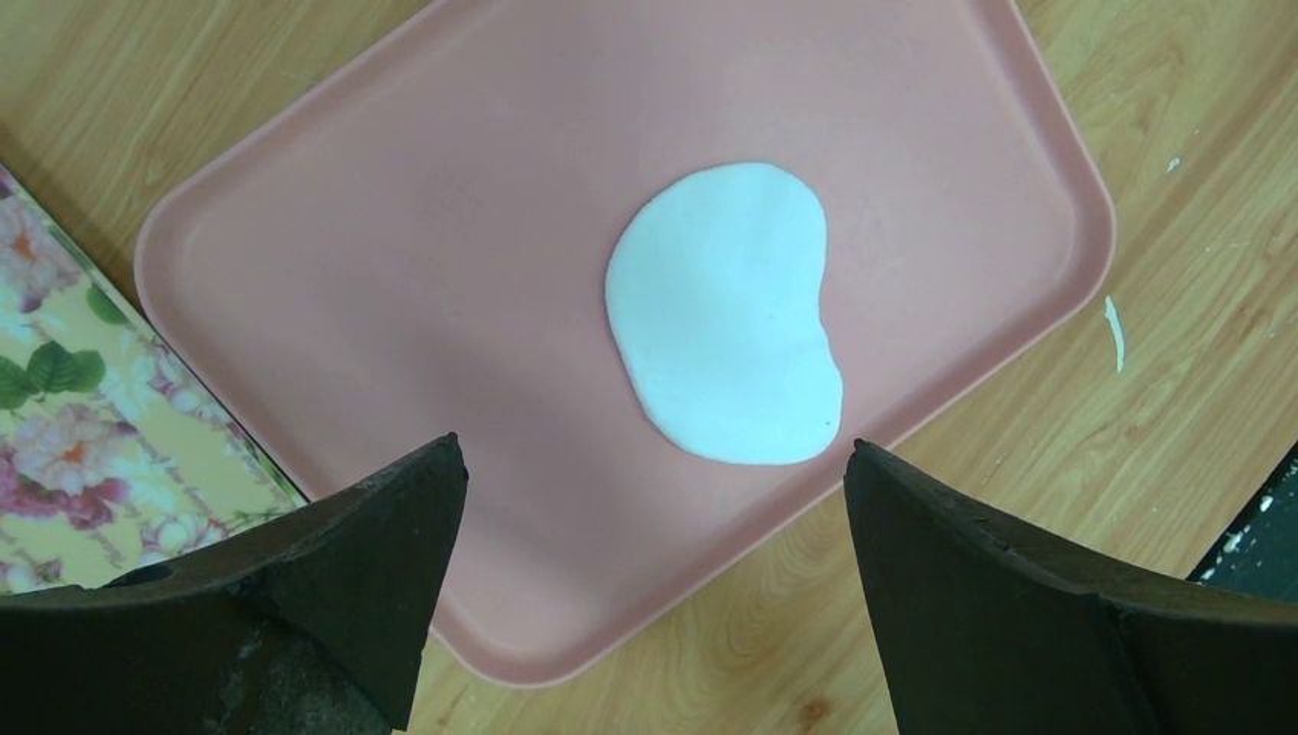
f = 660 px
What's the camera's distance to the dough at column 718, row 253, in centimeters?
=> 24.4
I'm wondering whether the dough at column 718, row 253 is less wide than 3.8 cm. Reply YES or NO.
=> NO
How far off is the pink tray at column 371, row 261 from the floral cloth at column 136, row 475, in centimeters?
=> 11.4
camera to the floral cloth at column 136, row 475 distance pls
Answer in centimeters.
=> 23.2
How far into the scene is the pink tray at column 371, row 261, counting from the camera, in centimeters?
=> 23.1
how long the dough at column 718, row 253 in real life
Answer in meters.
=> 0.111
